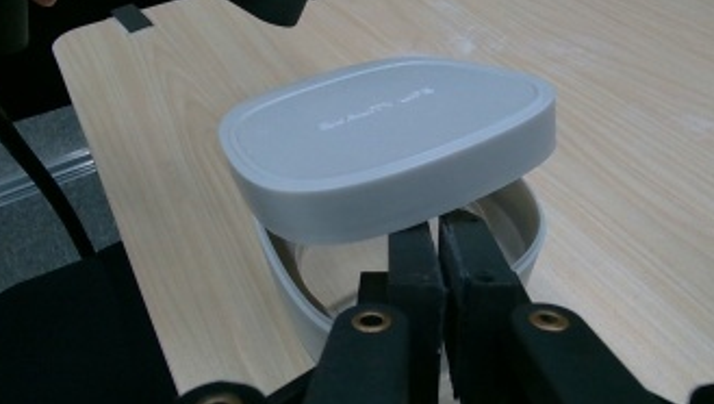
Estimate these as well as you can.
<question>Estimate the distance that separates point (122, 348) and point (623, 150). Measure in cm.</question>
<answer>about 32.5 centimetres</answer>
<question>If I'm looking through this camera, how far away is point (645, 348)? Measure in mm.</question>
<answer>about 200 millimetres</answer>
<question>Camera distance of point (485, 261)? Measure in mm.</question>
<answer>about 79 millimetres</answer>
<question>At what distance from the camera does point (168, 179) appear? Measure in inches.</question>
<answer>about 11.5 inches</answer>
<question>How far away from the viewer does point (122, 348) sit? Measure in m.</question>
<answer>about 0.284 metres</answer>
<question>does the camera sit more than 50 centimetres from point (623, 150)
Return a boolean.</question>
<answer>false</answer>
